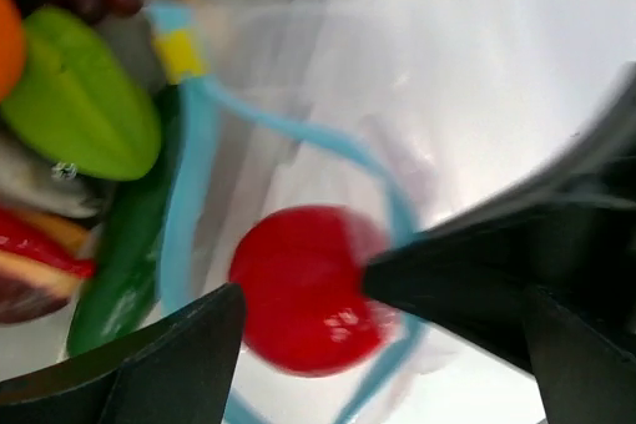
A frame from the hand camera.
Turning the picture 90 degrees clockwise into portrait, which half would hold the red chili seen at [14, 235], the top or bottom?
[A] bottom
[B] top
[B]

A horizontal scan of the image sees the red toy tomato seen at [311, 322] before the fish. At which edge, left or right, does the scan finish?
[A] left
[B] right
[A]

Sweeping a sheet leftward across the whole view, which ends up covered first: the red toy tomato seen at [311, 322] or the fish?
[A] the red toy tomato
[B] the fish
[A]

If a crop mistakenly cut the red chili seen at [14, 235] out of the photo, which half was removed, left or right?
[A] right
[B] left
[B]

